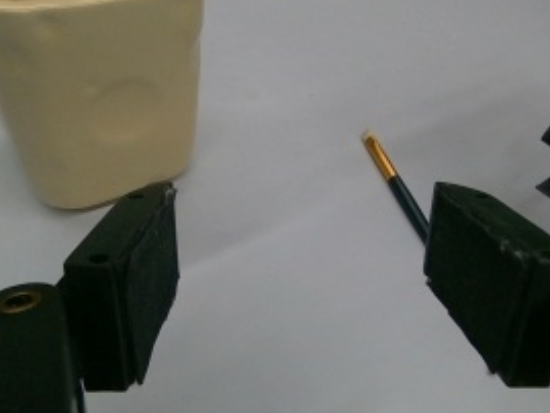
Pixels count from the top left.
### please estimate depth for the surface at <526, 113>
13.8 inches, roughly.

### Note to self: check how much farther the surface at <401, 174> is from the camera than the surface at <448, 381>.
Around 3.1 inches deeper.

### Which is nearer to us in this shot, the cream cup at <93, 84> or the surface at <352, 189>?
Looks like the cream cup at <93, 84>.

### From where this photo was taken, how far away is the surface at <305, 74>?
The depth is 12.9 inches.

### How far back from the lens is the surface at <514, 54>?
15.9 inches, roughly.

